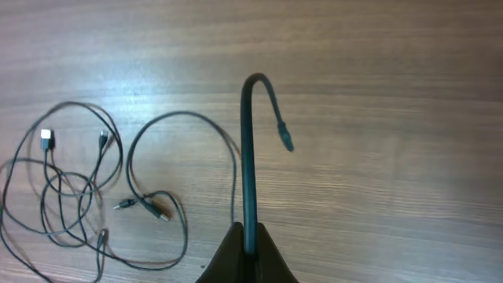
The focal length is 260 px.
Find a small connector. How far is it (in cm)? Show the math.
Position in the image: (48, 144)
Opposite edges: (47, 129), (47, 150)
Apparent size = 150 - 129 = 21 px
True size ≈ 3.3 cm
Depth = focal length · true size / apparent size = 260 · 3.3 / 21 = 40.9 cm
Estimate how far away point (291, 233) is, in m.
0.342
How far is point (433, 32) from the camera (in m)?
0.297
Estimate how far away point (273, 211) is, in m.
0.344
